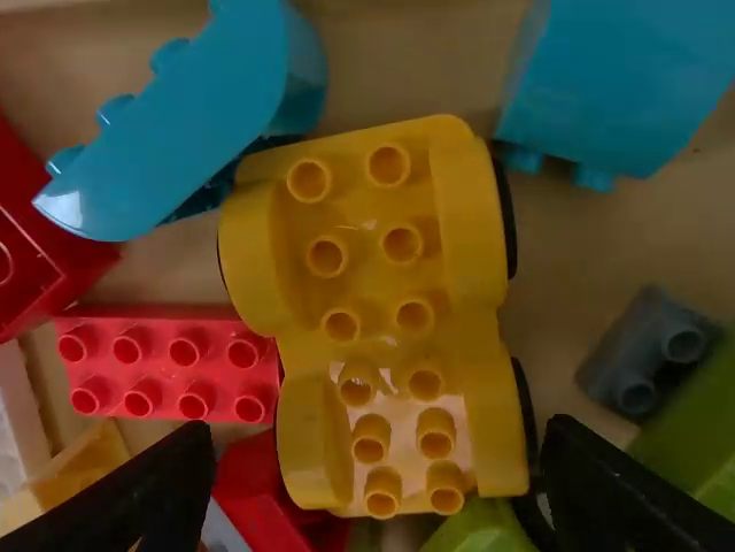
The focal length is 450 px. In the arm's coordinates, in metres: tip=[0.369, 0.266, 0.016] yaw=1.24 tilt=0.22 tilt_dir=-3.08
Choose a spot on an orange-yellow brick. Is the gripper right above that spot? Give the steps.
Orange-yellow brick: pixel (363, 242)
Where the gripper would land: (384, 405)
Gap right in the image ~ -0.003 m
Gap up in the image ~ 0.040 m
Image right, in the arm's axes = (cos(yaw), sin(yaw)) = (cos(1.24), sin(1.24)) = (0.325, 0.946)
Image up, in the arm's axes = (-sin(yaw), cos(yaw)) = (-0.946, 0.325)
Move = gap right * image right + gap up * image up = -0.003 * (0.325, 0.946) + 0.040 * (-0.946, 0.325) = (-0.039, 0.010) m
Goal = tip + move = (0.369, 0.266) + (-0.039, 0.010) = (0.330, 0.276) m
Length of the move = sqrt((-0.039)**2 + 0.010**2) = 0.040 m
Lined up (within 0.02 m)? 0.040 >= 0.02, so no
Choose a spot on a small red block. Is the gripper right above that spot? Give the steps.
Small red block: pixel (156, 362)
Where the gripper would land: (384, 405)
Gap right in the image ~ -0.065 m
Gap up in the image ~ 0.003 m
Image right, in the arm's axes = (cos(yaw), sin(yaw)) = (cos(1.24), sin(1.24)) = (0.325, 0.946)
Image up, in the arm's axes = (-sin(yaw), cos(yaw)) = (-0.946, 0.325)
Move = gap right * image right + gap up * image up = -0.065 * (0.325, 0.946) + 0.003 * (-0.946, 0.325) = (-0.024, -0.061) m
Goal = tip + move = (0.369, 0.266) + (-0.024, -0.061) = (0.345, 0.205) m
Length of the move = sqrt((-0.024)**2 + (-0.061)**2) = 0.066 m
Lined up (within 0.02 m)? 0.066 >= 0.02, so no
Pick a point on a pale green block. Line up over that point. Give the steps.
Pale green block: pixel (486, 526)
Where the gripper would land: (384, 405)
Gap right in the image ~ 0.025 m
Gap up in the image ~ -0.027 m
Image right, in the arm's axes = (cos(yaw), sin(yaw)) = (cos(1.24), sin(1.24)) = (0.325, 0.946)
Image up, in the arm's axes = (-sin(yaw), cos(yaw)) = (-0.946, 0.325)
Move = gap right * image right + gap up * image up = 0.025 * (0.325, 0.946) + (-0.027) * (-0.946, 0.325) = (0.034, 0.015) m
Goal = tip + move = (0.369, 0.266) + (0.034, 0.015) = (0.403, 0.281) m
Length of the move = sqrt(0.034**2 + 0.015**2) = 0.037 m
Lined up already (within 0.02 m)? 0.037 >= 0.02, so no
